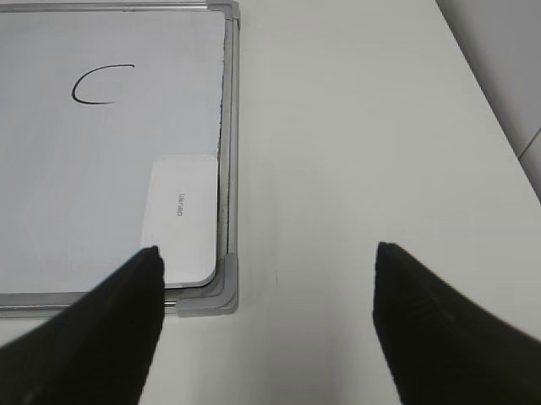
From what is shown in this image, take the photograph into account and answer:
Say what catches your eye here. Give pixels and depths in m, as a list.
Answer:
- eraser (183, 217): 0.359 m

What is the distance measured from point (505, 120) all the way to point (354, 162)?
19.3 centimetres

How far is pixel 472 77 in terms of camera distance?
511 mm

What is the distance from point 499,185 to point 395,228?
12.1 centimetres

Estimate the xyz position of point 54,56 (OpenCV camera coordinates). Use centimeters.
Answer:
(-27.1, -16.2, 52.0)

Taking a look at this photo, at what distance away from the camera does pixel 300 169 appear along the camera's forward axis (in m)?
0.421

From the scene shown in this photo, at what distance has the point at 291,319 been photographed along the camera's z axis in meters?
0.328

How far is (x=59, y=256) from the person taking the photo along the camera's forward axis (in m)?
0.355

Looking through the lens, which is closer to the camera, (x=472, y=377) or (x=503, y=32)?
(x=472, y=377)

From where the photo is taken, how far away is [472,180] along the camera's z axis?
413 mm

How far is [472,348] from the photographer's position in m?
0.071

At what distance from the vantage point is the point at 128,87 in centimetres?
48.7

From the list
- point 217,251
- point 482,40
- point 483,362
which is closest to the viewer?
point 483,362

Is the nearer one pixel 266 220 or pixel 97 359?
pixel 97 359

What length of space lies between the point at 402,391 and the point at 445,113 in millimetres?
425

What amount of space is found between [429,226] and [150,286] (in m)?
0.326

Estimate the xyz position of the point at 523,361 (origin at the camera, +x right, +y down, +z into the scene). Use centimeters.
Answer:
(4.0, 2.8, 6.7)

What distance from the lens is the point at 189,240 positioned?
340 mm
